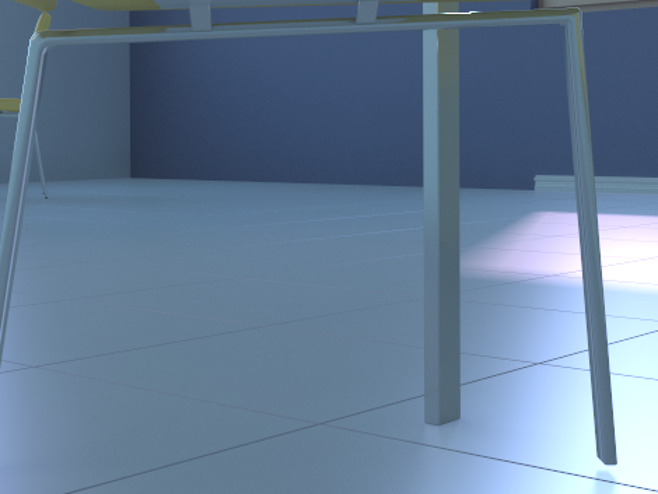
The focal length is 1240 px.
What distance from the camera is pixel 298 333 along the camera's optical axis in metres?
1.51

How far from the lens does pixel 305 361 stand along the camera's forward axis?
1325mm

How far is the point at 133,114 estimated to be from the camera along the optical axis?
21.8 ft

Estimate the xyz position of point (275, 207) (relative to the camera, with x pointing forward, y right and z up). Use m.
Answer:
(4.00, -0.17, 0.13)

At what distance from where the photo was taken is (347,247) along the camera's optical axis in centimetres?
263

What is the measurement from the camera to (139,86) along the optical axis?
6.61 metres

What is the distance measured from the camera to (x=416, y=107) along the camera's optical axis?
17.9 ft

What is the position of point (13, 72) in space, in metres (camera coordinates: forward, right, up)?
(6.07, -1.57, 0.87)

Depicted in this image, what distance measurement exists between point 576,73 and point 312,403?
0.41m

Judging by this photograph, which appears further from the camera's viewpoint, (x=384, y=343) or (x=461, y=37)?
(x=461, y=37)

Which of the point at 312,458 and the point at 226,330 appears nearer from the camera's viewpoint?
the point at 312,458

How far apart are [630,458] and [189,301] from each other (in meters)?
0.95

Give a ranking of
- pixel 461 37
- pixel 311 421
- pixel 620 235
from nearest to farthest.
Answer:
pixel 311 421 → pixel 620 235 → pixel 461 37

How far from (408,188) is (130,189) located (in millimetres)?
1194

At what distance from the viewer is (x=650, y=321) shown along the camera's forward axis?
161 cm

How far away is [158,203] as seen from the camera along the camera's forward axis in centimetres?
426

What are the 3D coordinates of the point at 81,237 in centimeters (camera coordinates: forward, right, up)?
(289, -58, 2)

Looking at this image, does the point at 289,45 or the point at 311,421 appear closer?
the point at 311,421

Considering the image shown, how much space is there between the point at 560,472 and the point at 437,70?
0.33 m

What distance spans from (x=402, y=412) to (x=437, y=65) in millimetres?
302

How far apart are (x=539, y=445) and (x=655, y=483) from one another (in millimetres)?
120

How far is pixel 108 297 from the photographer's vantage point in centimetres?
184

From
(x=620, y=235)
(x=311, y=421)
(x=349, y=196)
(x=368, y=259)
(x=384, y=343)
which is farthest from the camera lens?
(x=349, y=196)
